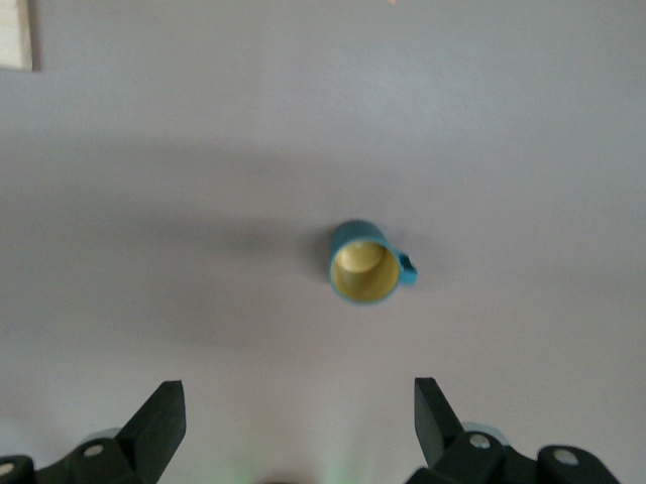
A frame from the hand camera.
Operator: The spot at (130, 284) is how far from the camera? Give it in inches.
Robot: ~21.7 inches
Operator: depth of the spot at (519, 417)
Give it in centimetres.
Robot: ~60.9 centimetres
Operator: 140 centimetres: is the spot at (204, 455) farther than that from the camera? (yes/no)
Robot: no
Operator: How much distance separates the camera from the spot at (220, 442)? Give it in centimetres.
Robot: ~63.0 centimetres
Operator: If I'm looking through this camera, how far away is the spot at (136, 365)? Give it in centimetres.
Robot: ~58.9 centimetres
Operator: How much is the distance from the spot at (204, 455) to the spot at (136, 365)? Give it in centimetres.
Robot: ~19.2 centimetres
